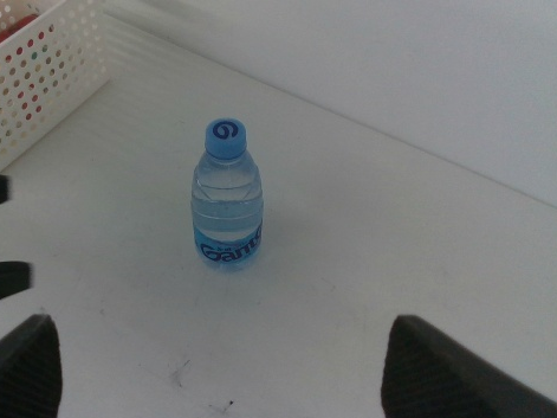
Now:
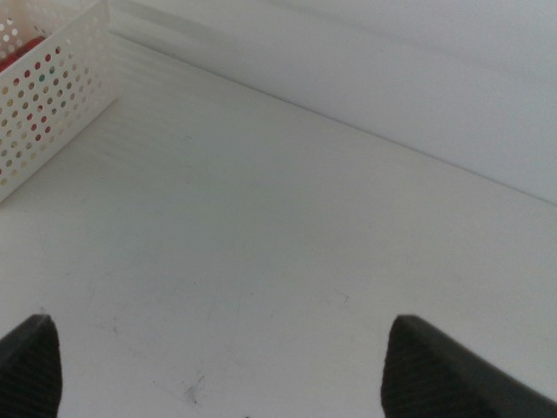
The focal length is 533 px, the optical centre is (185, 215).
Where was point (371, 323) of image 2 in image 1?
[357, 312]
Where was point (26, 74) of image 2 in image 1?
[18, 51]
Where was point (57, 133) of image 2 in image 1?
[48, 112]
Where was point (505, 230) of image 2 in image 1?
[491, 224]
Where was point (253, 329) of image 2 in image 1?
[240, 315]
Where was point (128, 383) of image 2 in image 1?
[113, 365]
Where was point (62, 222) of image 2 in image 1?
[50, 202]
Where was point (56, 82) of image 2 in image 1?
[48, 60]
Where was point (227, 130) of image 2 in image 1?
[220, 117]
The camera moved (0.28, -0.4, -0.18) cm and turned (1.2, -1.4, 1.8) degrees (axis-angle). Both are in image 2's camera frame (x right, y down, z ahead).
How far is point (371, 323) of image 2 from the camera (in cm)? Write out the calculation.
In image 1: (357, 312)
Lens distortion: small
With the camera's turn undone = (357, 312) rotated by (-1.2, 1.4, -1.8) degrees = (375, 319)
Disparity in x = 375 - 371 = 4 px, too small to triangulate
Depth ~ 48.4 cm
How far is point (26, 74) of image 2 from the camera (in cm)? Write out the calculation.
In image 1: (18, 51)
Lens distortion: small
With the camera's turn undone = (18, 51) rotated by (-1.2, 1.4, -1.8) degrees = (28, 69)
Disparity in y = 69 - 74 = -5 px, too small to triangulate
Depth ~ 56.9 cm
